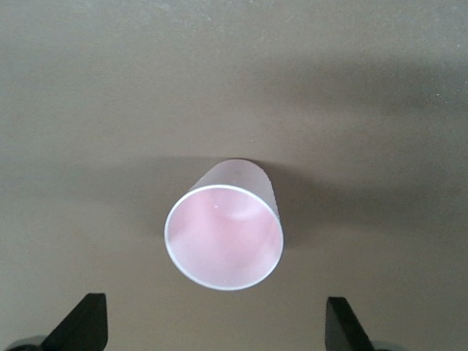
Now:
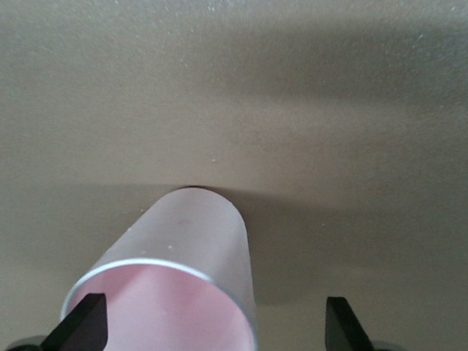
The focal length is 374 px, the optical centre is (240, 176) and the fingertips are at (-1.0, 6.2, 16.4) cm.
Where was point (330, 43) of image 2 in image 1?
[331, 66]
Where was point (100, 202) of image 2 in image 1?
[171, 169]
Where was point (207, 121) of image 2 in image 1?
[248, 114]
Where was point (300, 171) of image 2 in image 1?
[310, 149]
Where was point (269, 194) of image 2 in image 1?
[289, 165]
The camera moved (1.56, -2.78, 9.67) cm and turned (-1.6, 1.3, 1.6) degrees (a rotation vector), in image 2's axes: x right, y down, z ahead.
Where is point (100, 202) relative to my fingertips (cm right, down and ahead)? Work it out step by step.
Same point in image 1: (171, 169)
Lens distortion: small
With the camera's turn undone = (171, 169) rotated by (1.6, -1.3, -1.6) degrees = (162, 161)
Disparity in x = 162 - 100 = 62 px
Pixels from centre = 162 - 240 = -78 px
Depth = (focal length * move right - pixels from centre * move ahead) / disparity = (374 * 1.56 - (-78) * 9.67) / 62 = (583.44 - (-754.26)) / 62 = 1337.7 / 62 = 21.6 cm
Right of the camera = (x - centre x) * depth / focal length = (100 - 240) * 21.6 / 374 = -8.1 cm
Down from the camera = (y - centre y) * depth / focal length = (202 - 176) * 21.6 / 374 = 1.5 cm
From the fingertips = (right, down, depth) - fingertips = (-8.1, 1.5, 21.6) - (-1.0, 6.2, 16.4) = (-7.1, -4.7, 5.2) cm
Between the fingers? no
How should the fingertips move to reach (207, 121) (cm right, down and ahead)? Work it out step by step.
Same point in image 1: (248, 114)
Lens distortion: small
With the camera's turn undone = (248, 114) rotated by (1.6, -1.3, -1.6) degrees = (238, 103)
Disparity in x = 238 - 207 = 31 px
Pixels from centre = 238 - 240 = -2 px
Depth = (focal length * move right - pixels from centre * move ahead) / disparity = (374 * 1.56 - (-2) * 9.67) / 31 = (583.44 - (-19.34)) / 31 = 602.78 / 31 = 19.4 cm
Right of the camera = (x - centre x) * depth / focal length = (207 - 240) * 19.4 / 374 = -1.7 cm
Down from the camera = (y - centre y) * depth / focal length = (121 - 176) * 19.4 / 374 = -2.9 cm
From the fingertips = (right, down, depth) - fingertips = (-1.7, -2.9, 19.4) - (-1.0, 6.2, 16.4) = (-0.7, -9.1, 3.0) cm
Between the fingers? no
